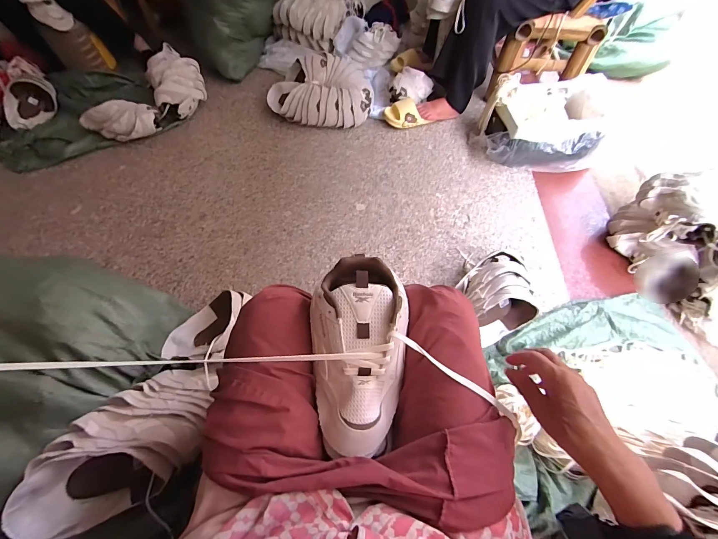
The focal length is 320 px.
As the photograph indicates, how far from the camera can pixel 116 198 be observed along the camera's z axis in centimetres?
110.2

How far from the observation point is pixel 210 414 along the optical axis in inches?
14.71

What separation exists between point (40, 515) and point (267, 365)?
20.51 inches

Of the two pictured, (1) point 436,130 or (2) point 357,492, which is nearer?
(2) point 357,492

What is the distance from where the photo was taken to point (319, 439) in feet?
1.245

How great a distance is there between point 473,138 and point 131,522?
152.4cm

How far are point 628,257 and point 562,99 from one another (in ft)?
2.175

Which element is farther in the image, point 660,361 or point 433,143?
point 433,143

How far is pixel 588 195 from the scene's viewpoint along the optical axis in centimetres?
116.6

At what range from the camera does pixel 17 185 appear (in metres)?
1.109

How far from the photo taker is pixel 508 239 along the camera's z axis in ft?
3.410

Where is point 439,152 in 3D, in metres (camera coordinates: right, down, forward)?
(0.316, -0.459, 1.252)

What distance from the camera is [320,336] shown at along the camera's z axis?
399mm

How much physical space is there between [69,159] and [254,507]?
4.816ft

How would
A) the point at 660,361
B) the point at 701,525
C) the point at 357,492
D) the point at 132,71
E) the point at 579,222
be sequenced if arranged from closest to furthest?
the point at 357,492, the point at 701,525, the point at 660,361, the point at 579,222, the point at 132,71

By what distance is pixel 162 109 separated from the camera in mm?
1254

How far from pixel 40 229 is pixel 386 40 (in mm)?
1571

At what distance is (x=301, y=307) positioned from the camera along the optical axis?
1.399ft

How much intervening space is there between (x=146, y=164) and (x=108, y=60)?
1.960 ft

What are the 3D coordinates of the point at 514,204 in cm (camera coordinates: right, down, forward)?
(55.1, -23.0, 112.5)

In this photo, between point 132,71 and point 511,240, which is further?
point 132,71

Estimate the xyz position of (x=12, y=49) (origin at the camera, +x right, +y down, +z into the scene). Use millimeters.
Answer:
(-1457, -927, 1337)

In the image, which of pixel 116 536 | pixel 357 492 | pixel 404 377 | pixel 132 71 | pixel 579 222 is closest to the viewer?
pixel 357 492
